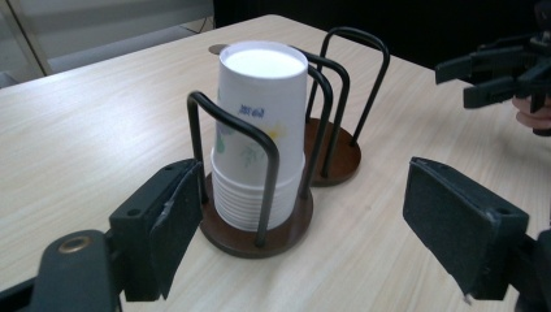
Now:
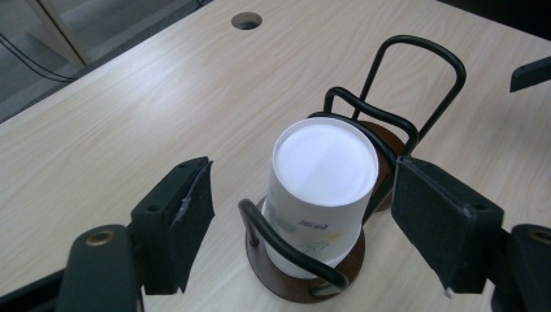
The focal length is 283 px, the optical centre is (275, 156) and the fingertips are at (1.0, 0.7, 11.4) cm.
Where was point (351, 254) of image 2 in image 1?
[298, 202]
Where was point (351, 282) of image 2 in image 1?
[298, 240]
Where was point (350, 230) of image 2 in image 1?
[290, 135]
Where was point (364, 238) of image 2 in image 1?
[312, 202]
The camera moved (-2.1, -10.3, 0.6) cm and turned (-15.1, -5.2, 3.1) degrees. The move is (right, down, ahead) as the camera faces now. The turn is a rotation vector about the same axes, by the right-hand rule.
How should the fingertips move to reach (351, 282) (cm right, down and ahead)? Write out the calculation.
Match in image 1: (298, 240)
Lens distortion: small
Corrected for the turn = (298, 240) rotated by (15.1, 5.2, -3.1) degrees = (325, 162)
Disparity in y = 162 - 282 = -120 px
Pixels from centre = 162 - 156 = 6 px
Depth = (focal length × move down - pixels from centre × move ahead) / disparity = (283 × (-10.3) - 6 × 0.6) / (-120) = (-2914.9 - 3.6) / (-120) = -2918.5 / (-120) = 24.3 cm
Right of the camera = (x - centre x) × depth / focal length = (351 - 275) × 24.3 / 283 = 6.5 cm
Down from the camera = (y - centre y) × depth / focal length = (282 - 156) × 24.3 / 283 = 10.8 cm
From the fingertips = (right, down, depth) - fingertips = (6.5, 10.8, 24.3) - (1.0, 0.7, 11.4) = (5.5, 10.1, 12.9) cm
Would the fingertips close on that exact spot? no
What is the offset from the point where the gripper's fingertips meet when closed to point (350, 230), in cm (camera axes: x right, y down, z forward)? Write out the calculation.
Match in image 1: (290, 135)
Lens distortion: small
Corrected for the turn = (290, 135) rotated by (15.1, 5.2, -3.1) degrees = (314, 54)
Disparity in y = 54 - 230 = -176 px
Pixels from centre = 54 - 156 = -102 px
Depth = (focal length × move down - pixels from centre × move ahead) / disparity = (283 × (-10.3) - (-102) × 0.6) / (-176) = (-2914.9 - (-61.2)) / (-176) = -2853.7 / (-176) = 16.2 cm
Right of the camera = (x - centre x) × depth / focal length = (350 - 275) × 16.2 / 283 = 4.3 cm
Down from the camera = (y - centre y) × depth / focal length = (230 - 156) × 16.2 / 283 = 4.2 cm
From the fingertips = (right, down, depth) - fingertips = (4.3, 4.2, 16.2) - (1.0, 0.7, 11.4) = (3.3, 3.5, 4.8) cm
Would the fingertips close on that exact spot? no
